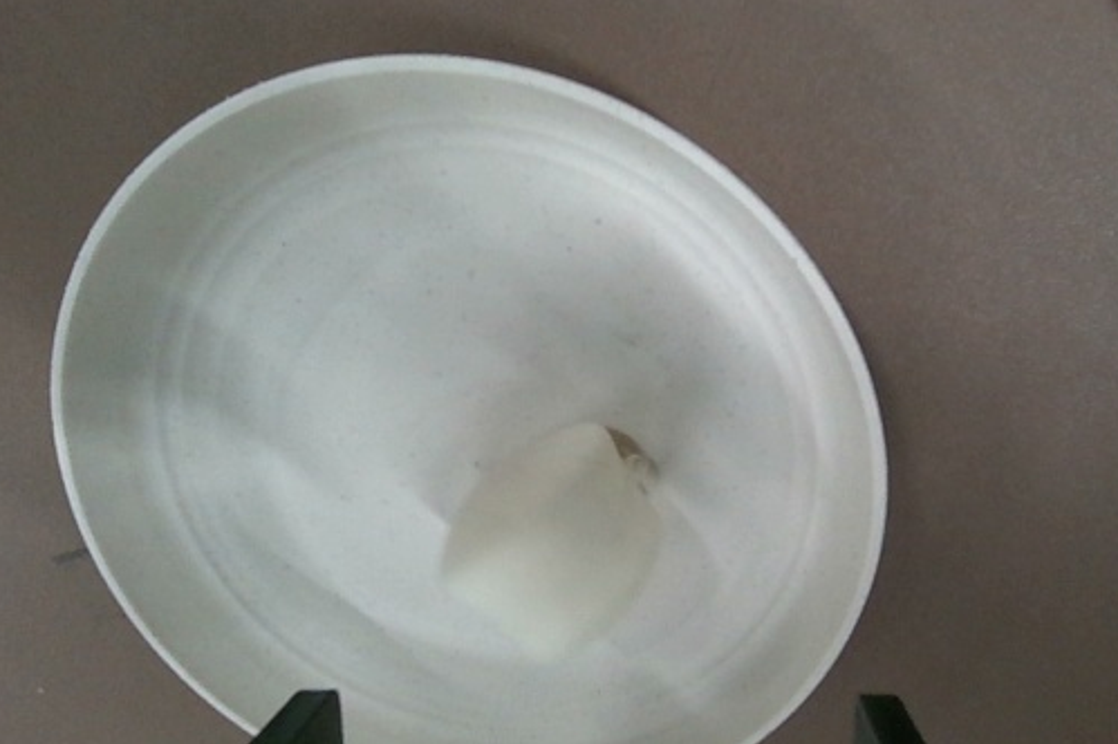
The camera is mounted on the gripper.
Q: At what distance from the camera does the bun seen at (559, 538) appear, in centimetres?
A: 21.1 cm.
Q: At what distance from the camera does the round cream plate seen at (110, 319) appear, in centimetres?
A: 19.8 cm.
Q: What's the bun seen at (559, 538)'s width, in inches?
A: 1.9 in.
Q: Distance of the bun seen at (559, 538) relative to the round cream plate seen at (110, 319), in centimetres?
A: 11.5 cm.
